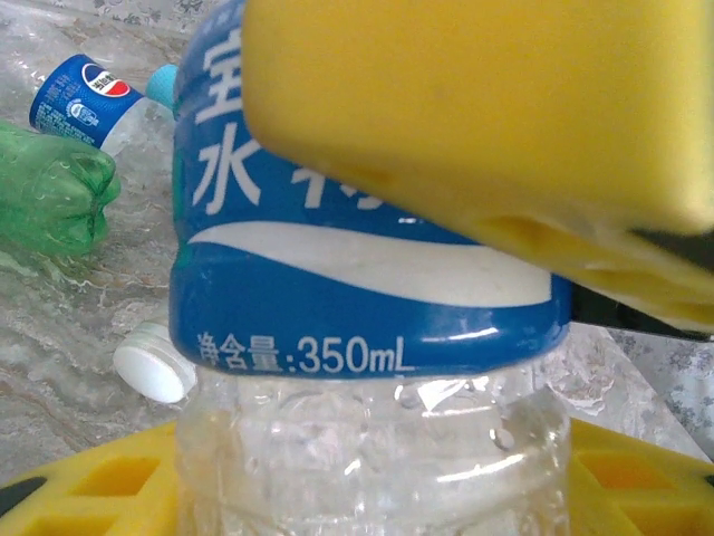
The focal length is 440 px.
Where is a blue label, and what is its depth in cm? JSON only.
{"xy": [80, 101], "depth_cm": 25.7}
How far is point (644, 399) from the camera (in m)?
0.517
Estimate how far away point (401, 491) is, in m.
0.052
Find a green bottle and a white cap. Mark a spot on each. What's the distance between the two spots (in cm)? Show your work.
Green bottle: pixel (58, 181), depth ~ 20.9 cm
White cap: pixel (147, 360), depth ~ 19.9 cm
Gap in the image plane ~ 9.7 cm
Depth gap = 20.9 - 19.9 = 1.0 cm
Distance = sqrt(gap in the image plane**2 + depth gap**2) = sqrt(9.7**2 + 1.0**2) = 9.8 cm
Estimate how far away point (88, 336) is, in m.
0.233
